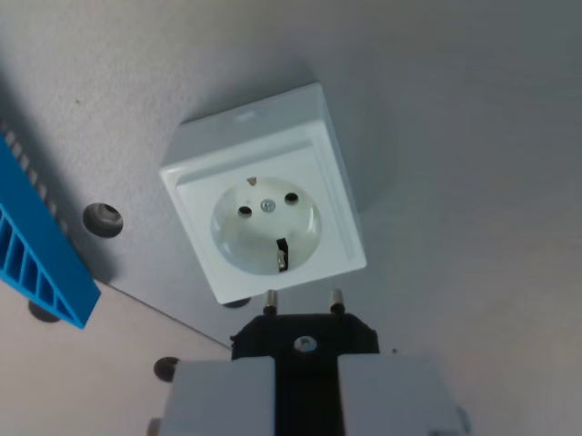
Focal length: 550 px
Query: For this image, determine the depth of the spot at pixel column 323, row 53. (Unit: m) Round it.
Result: 0.22 m
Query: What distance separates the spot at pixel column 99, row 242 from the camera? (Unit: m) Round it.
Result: 0.26 m
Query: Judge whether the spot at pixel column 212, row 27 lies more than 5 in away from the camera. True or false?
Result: True
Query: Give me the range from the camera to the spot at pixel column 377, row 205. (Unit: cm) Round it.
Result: 25 cm
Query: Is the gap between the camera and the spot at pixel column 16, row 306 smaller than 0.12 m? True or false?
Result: False
